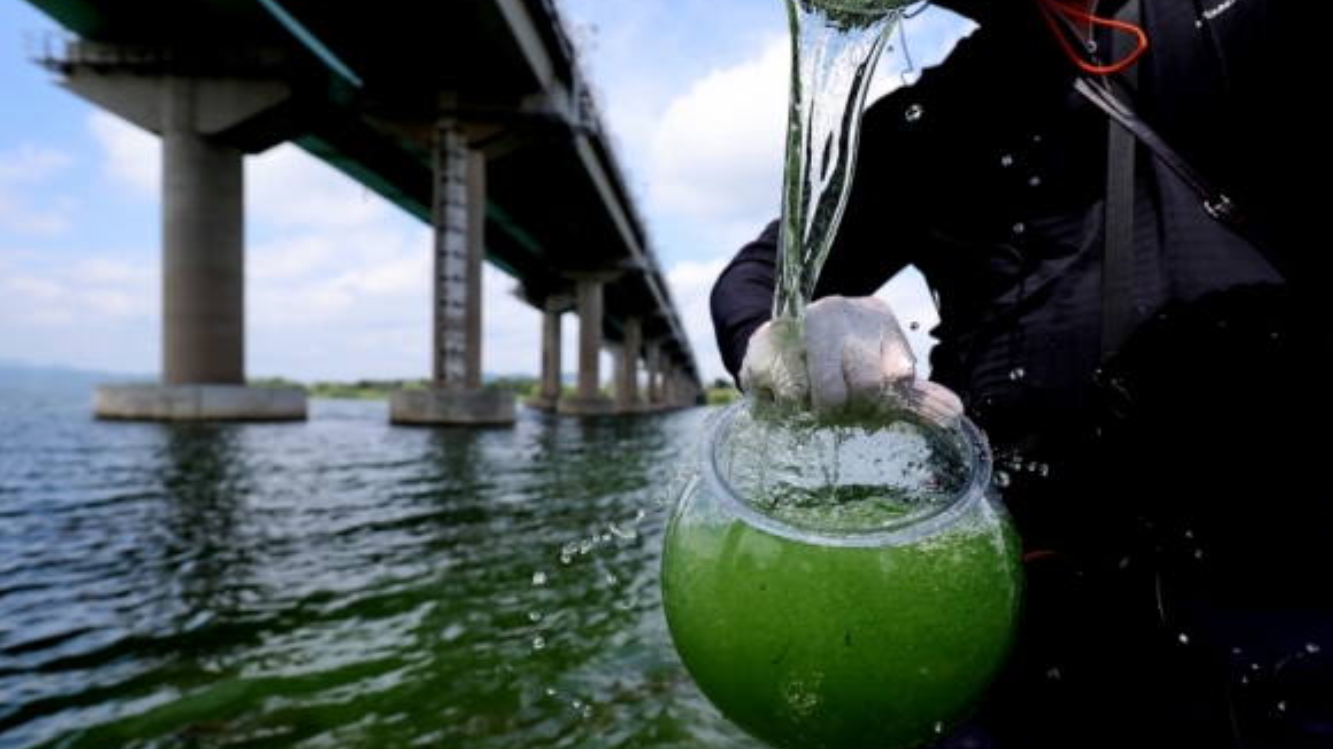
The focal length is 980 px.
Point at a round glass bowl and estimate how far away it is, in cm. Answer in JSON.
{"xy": [842, 582], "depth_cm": 53.5}
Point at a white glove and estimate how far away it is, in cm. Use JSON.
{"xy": [842, 366], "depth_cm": 55.0}
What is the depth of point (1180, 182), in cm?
65.3
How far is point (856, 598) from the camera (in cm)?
53.4
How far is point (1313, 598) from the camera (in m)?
0.623
